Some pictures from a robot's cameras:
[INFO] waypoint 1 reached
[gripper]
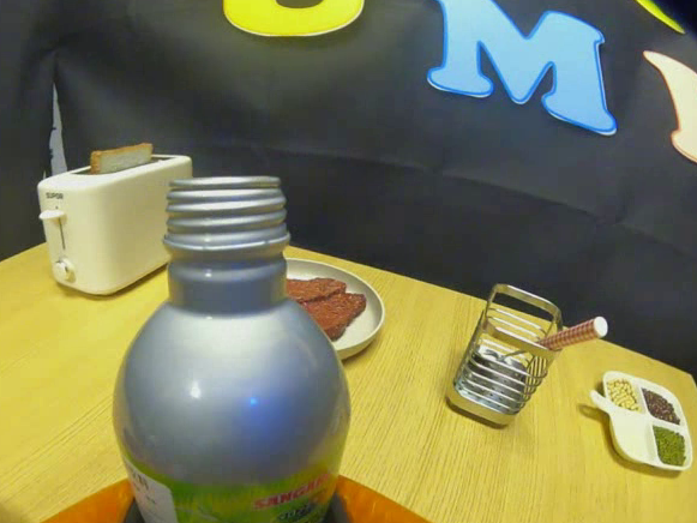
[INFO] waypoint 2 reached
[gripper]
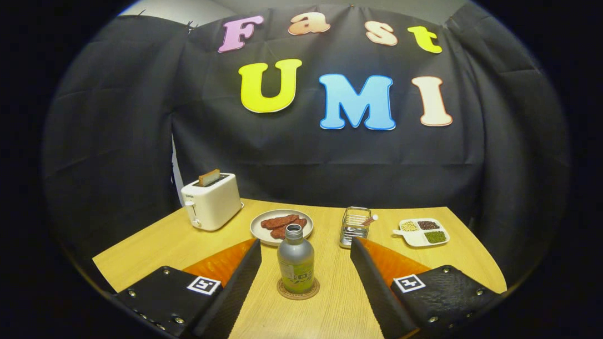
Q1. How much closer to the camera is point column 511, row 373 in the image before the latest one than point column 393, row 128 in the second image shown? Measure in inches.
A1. 14.2 inches

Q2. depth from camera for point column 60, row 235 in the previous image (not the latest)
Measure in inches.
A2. approx. 14.3 inches

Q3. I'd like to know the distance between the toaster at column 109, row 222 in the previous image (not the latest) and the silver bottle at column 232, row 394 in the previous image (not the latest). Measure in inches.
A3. approx. 15.9 inches

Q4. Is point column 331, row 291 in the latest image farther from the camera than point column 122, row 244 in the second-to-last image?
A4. no

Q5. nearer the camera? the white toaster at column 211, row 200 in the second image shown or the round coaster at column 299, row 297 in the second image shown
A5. the round coaster

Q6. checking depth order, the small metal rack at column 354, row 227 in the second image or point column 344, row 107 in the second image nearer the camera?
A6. the small metal rack at column 354, row 227 in the second image

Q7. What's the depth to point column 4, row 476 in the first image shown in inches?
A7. approx. 5.7 inches

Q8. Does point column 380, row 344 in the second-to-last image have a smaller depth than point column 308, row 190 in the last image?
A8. yes

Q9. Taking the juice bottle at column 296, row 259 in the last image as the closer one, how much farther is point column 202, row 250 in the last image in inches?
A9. approx. 6.7 inches

